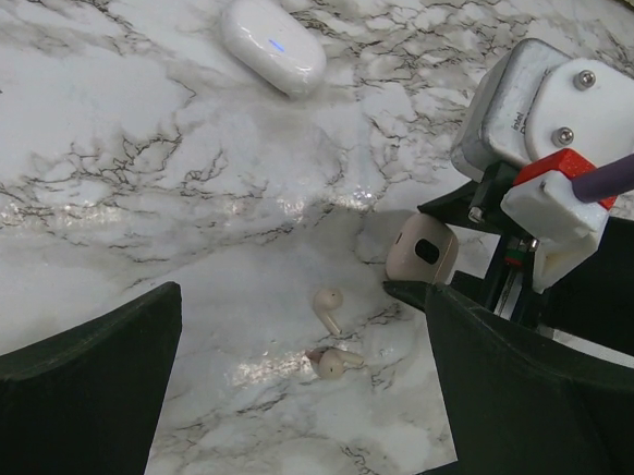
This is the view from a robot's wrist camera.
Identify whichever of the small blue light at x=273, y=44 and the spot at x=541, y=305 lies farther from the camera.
the small blue light at x=273, y=44

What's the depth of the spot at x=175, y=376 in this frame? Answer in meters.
around 0.230 m

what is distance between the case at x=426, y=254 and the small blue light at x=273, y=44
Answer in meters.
around 0.158 m

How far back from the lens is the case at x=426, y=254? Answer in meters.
around 0.277 m

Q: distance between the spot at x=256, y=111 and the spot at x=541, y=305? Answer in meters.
around 0.187 m

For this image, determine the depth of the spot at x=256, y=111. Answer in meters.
around 0.260 m

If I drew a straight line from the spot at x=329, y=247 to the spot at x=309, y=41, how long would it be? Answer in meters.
around 0.125 m

